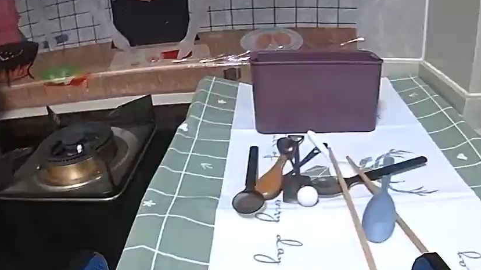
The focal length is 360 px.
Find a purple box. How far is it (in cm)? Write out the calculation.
Pixel: (322, 92)
Opposite edges: (252, 92), (378, 90)
Apparent size = √((378 − 252)² + (92 − 90)²) = 126 px
Physical size ≈ 18.2 cm
Depth = focal length × physical size ÷ apparent size = 360 × 18.2 ÷ 126 = 52.0 cm
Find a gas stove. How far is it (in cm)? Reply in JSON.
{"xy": [13, 196], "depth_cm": 39.5}
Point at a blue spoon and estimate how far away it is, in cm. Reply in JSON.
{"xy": [377, 220], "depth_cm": 33.8}
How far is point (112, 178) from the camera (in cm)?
41.8
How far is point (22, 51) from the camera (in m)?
0.667
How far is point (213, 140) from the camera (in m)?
0.515
